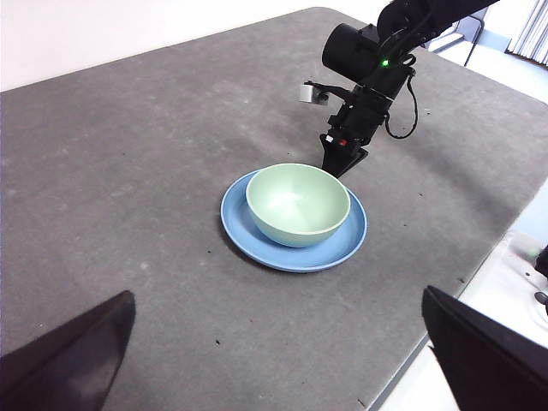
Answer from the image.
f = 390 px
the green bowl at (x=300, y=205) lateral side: right
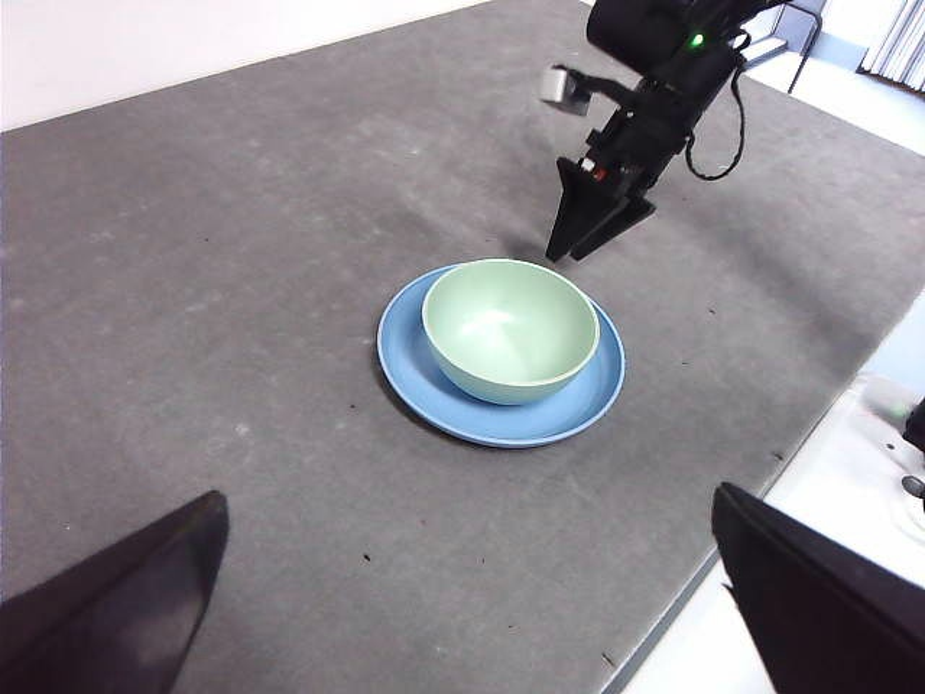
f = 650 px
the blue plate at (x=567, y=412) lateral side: right
